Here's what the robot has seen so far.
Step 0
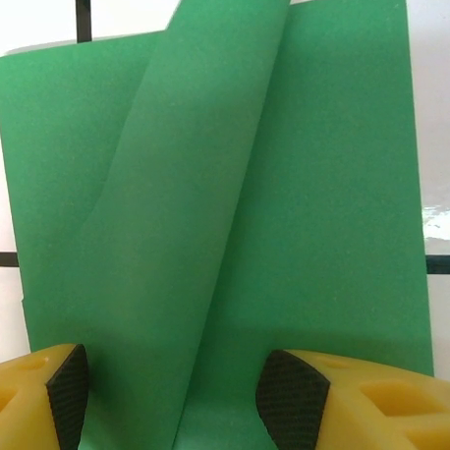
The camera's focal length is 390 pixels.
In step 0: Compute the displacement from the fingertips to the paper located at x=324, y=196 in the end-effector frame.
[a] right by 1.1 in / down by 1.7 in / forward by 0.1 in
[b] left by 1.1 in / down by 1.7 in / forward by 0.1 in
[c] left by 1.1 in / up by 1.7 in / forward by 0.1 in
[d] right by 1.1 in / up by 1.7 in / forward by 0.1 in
d
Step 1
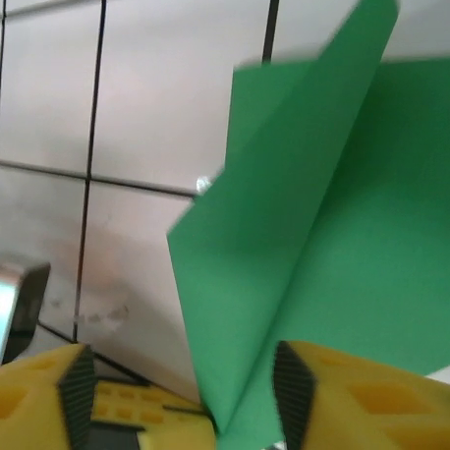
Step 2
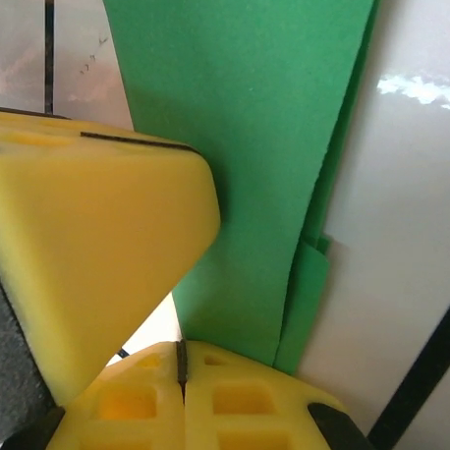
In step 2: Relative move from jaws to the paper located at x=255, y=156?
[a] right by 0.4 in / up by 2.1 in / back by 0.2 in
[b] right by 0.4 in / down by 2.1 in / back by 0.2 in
a
